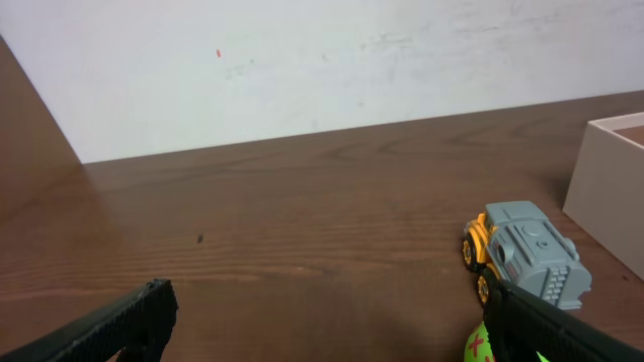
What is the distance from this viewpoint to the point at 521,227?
0.780 ft

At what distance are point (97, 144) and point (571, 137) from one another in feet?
2.658

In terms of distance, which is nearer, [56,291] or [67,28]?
[56,291]

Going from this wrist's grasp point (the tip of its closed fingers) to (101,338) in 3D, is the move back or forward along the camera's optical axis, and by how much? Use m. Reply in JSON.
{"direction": "back", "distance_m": 0.027}

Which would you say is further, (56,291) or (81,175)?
(81,175)

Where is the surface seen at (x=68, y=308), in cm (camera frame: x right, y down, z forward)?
(-26.2, 13.0, 33.1)

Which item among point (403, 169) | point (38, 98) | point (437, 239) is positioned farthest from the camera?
point (38, 98)

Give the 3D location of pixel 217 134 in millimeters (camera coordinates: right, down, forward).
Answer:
(-200, -89, 612)

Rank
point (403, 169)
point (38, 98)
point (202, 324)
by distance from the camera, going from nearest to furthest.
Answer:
point (202, 324), point (403, 169), point (38, 98)

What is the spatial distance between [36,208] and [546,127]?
2.706ft

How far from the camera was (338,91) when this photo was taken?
56.5 cm

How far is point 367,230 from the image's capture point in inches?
14.35

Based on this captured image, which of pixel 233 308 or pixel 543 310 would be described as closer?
pixel 543 310

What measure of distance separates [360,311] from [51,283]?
35.4cm

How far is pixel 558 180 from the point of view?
38.8 centimetres

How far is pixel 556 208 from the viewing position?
0.348 metres

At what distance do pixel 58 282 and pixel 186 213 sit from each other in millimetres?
155

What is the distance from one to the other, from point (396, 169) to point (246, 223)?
0.719 feet

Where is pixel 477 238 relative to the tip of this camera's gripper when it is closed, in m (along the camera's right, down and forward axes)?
(0.129, 0.014, 0.178)

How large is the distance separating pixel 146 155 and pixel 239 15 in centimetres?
33.1

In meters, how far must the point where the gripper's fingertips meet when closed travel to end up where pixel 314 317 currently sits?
0.203

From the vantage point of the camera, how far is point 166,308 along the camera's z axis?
93 millimetres

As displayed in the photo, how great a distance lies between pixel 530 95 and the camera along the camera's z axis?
56.3cm

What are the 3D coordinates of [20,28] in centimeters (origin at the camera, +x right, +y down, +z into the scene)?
(-48.5, -24.4, 51.7)

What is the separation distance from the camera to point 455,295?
27.8 centimetres

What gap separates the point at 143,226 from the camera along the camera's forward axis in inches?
17.23

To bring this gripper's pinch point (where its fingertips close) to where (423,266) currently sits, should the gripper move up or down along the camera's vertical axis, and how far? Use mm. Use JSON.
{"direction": "down", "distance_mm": 47}
